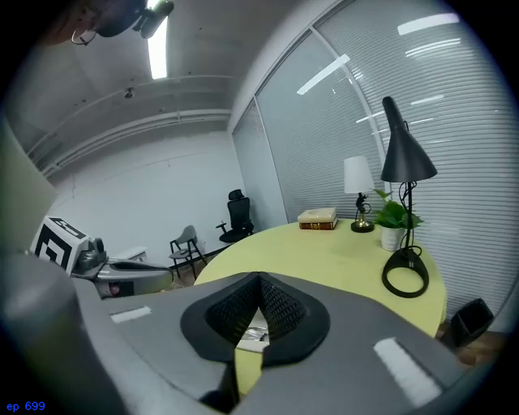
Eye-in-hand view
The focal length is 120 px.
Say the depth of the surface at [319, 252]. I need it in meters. It's roughly 0.482 m from the lens.
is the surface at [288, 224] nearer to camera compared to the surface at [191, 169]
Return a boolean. true
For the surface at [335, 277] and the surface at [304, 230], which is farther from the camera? The surface at [304, 230] is more distant.
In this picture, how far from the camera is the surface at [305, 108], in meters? The surface at [305, 108] sits about 0.857 m away.
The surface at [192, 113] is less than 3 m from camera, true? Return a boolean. true
